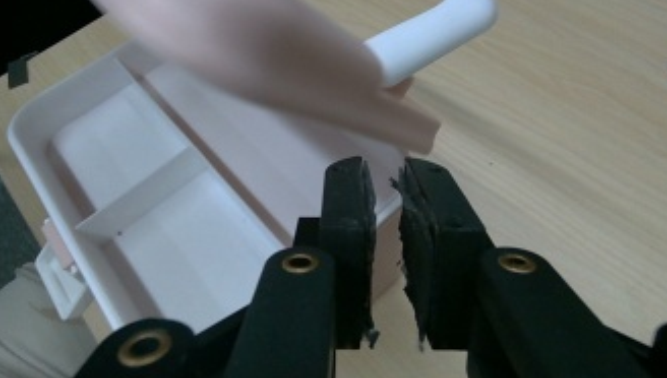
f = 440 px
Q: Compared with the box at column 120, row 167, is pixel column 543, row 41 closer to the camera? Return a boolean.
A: False
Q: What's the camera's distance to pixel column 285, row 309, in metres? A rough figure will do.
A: Roughly 0.06 m
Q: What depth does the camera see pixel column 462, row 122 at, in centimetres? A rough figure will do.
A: Roughly 39 cm
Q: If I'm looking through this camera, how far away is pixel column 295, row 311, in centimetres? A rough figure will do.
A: Roughly 6 cm
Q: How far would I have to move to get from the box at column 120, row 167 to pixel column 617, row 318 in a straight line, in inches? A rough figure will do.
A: Roughly 13 in
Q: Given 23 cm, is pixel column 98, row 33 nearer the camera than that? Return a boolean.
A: False
